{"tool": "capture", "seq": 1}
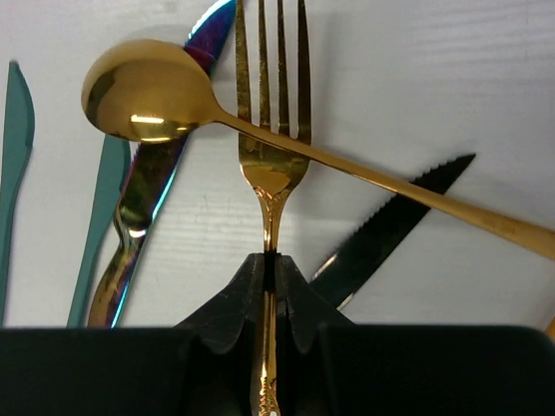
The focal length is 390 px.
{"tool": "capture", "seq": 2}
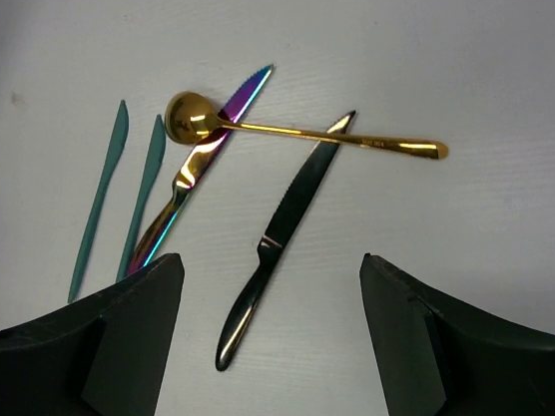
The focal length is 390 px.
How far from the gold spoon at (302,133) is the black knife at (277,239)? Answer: 7.6 centimeters.
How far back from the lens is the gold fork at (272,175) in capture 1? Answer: 14.2 centimeters.
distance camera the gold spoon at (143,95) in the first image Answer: 13.7 centimeters.
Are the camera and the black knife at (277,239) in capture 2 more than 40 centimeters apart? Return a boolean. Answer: False
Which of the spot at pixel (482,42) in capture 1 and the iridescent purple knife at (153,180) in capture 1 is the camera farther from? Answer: The iridescent purple knife at (153,180) in capture 1.
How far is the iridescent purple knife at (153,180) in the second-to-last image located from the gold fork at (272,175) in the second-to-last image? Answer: 6.3 centimeters.
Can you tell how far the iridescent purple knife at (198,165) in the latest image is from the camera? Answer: 29.7 centimeters.
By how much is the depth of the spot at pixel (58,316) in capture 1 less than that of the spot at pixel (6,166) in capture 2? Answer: 14.2 centimeters.
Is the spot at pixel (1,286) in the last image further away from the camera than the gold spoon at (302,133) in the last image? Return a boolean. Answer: True
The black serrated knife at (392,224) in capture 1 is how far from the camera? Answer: 15.8 centimeters.
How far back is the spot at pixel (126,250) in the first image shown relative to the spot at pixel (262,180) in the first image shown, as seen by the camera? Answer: 5.1 centimeters.
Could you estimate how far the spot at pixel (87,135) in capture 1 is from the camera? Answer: 17.4 centimeters.
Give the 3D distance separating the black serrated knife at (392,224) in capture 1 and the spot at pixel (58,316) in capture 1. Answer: 19.8 centimeters.
